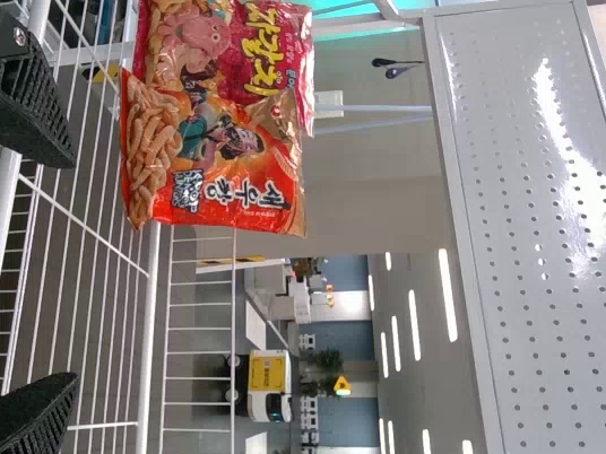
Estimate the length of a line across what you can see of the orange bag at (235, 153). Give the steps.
Real size ≈ 19.4 cm
Edges: (122, 149), (300, 156)
Size in the image = √((300 − 122)² + (156 − 149)²) = 178 px
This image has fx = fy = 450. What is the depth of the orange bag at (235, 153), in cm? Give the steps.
Depth = focal length × real size / size in the image = 450 × 19.4 / 178 = 49.0 cm
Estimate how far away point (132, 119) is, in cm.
45.2
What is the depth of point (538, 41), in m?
0.535
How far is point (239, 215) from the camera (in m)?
0.491
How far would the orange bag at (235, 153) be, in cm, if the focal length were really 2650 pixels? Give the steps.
Depth = focal length × real size / size in the image = 2650 × 19.4 / 178 = 288.8 cm
